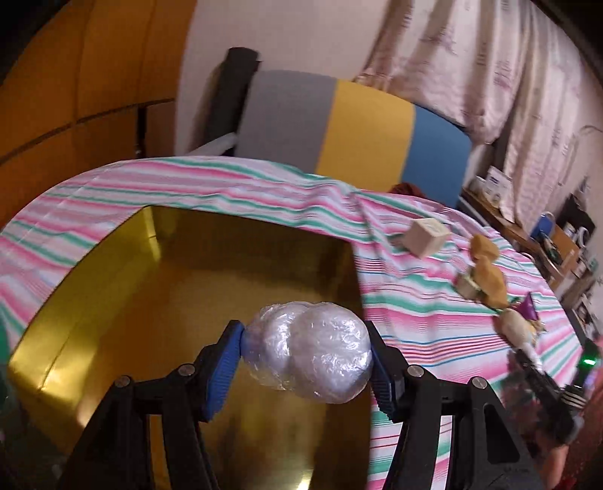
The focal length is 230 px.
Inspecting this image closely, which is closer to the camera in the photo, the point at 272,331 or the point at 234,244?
the point at 272,331

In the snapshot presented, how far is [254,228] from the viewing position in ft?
0.865

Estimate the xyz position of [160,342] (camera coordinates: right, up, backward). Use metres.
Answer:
(-0.126, -0.071, -0.173)

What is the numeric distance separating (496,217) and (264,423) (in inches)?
52.64

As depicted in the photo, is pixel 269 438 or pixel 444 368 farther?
pixel 444 368

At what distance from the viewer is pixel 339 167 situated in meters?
0.930

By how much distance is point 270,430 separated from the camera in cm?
14.0

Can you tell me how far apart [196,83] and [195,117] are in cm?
22.1

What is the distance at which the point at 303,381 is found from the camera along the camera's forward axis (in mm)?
87

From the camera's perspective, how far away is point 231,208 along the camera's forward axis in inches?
14.33

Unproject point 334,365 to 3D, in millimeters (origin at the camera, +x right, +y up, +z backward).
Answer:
(14, -41, -85)

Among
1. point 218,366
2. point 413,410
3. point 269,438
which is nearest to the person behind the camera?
point 413,410

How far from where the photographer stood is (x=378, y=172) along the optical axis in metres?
0.926

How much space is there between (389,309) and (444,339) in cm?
8.8

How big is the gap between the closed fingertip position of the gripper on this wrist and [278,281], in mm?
134

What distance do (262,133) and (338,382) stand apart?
101.9cm

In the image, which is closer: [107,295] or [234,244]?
[107,295]

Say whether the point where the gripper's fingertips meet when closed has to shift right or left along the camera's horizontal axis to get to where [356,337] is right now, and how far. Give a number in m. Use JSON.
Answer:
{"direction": "right", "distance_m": 0.024}

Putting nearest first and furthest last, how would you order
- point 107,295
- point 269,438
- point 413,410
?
point 413,410 → point 269,438 → point 107,295

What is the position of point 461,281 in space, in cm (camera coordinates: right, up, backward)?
(26.6, -3.0, -31.1)

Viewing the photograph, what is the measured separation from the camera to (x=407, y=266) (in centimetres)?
34.6

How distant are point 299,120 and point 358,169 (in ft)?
1.099

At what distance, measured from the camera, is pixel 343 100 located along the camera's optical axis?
0.799 metres

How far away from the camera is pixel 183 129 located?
1100 millimetres

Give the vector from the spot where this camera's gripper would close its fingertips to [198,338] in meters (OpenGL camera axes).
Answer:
(-0.091, -0.033, -0.057)

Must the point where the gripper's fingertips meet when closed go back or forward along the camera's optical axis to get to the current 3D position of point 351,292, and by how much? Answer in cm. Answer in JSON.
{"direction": "forward", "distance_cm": 8.9}

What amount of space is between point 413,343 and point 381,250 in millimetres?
155
